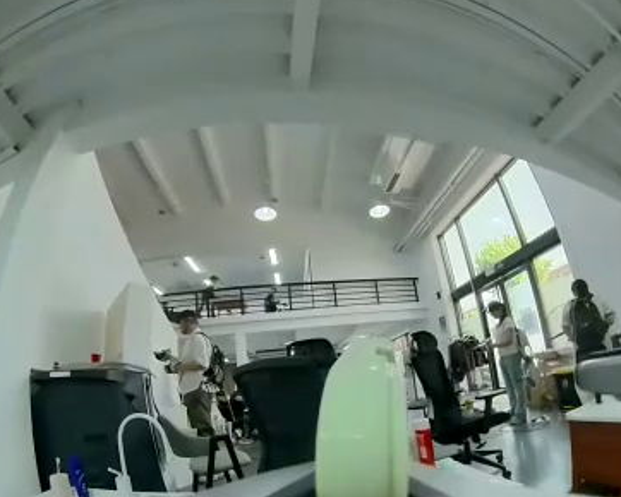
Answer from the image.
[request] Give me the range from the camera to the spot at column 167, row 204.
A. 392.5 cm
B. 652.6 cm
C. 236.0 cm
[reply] B. 652.6 cm
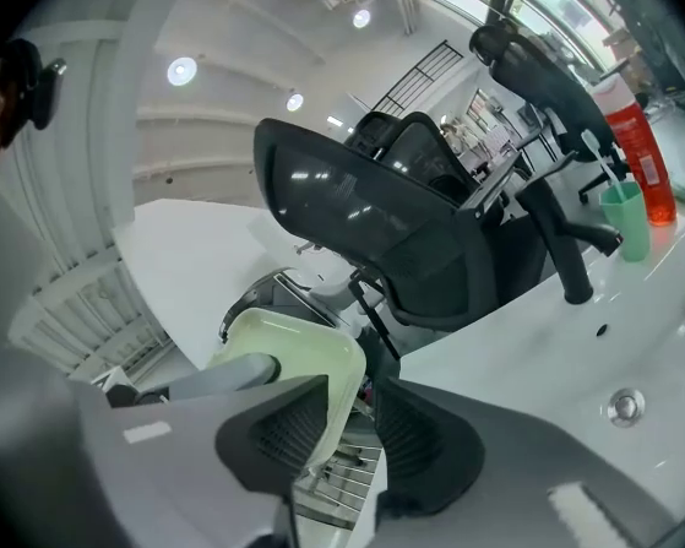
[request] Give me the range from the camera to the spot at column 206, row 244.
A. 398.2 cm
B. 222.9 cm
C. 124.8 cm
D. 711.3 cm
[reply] B. 222.9 cm
